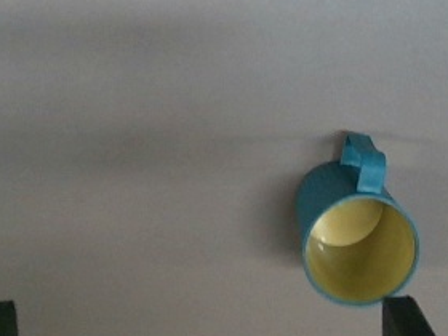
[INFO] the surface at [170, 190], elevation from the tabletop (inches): 0.0
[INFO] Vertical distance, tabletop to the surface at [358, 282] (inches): 2.5
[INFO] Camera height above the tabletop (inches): 19.3
